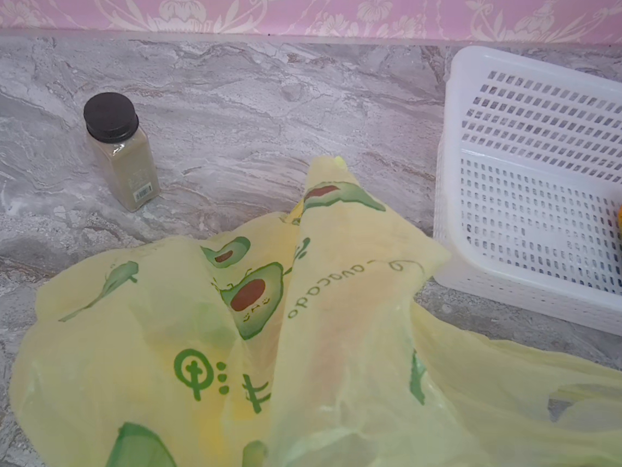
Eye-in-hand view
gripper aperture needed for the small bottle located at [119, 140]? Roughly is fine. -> Roughly 0.04m.
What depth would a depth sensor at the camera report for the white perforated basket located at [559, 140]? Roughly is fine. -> Roughly 0.46m.
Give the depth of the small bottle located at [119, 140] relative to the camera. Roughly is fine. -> Roughly 0.32m.
